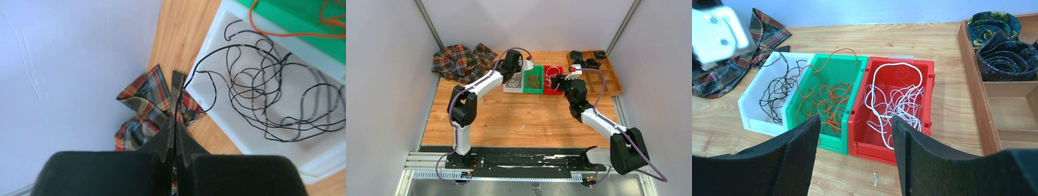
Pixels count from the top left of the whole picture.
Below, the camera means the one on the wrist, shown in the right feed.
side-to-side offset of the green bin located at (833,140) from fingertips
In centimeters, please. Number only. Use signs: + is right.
-4.7
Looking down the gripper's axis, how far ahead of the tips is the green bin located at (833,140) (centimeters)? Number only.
5.6
